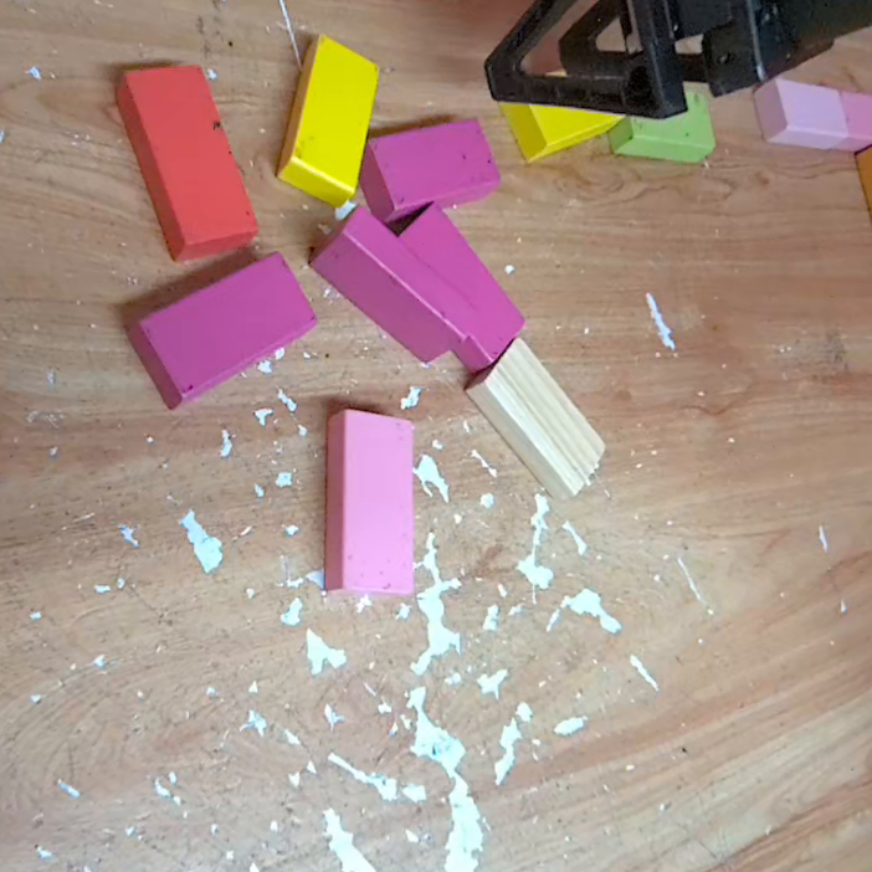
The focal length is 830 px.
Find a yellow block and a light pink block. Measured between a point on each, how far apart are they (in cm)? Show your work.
Yellow block: pixel (338, 76), depth ≈ 32.5 cm
Light pink block: pixel (372, 444), depth ≈ 29.8 cm
Offset in the image plane ≈ 13.5 cm
Depth offset = 32.5 − 29.8 = 2.7 cm
Total distance = √(offset in the image plane² + depth offset²) = √(13.5² + 2.7²) = 13.8 cm
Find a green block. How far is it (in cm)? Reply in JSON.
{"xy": [686, 143], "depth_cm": 41.6}
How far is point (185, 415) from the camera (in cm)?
28.2
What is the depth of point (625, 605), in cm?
35.6
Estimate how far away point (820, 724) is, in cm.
39.7
